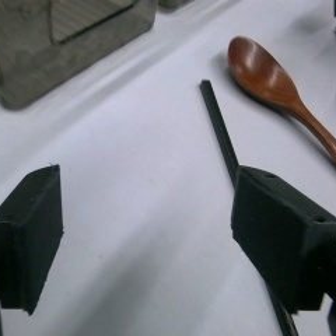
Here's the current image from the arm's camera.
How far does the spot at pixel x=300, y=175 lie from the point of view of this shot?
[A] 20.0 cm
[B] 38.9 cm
[A] 20.0 cm
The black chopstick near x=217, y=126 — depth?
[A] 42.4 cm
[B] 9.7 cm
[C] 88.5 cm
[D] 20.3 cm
[D] 20.3 cm
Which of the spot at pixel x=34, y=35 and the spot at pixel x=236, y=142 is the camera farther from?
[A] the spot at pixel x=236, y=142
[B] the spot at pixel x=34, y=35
[A] the spot at pixel x=236, y=142
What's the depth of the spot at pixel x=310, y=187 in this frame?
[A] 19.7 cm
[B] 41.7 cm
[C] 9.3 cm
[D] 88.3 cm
[A] 19.7 cm
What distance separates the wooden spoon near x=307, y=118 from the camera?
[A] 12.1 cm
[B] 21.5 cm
[B] 21.5 cm
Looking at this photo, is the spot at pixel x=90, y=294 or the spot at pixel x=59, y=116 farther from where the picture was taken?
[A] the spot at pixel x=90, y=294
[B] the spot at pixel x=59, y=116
[B] the spot at pixel x=59, y=116
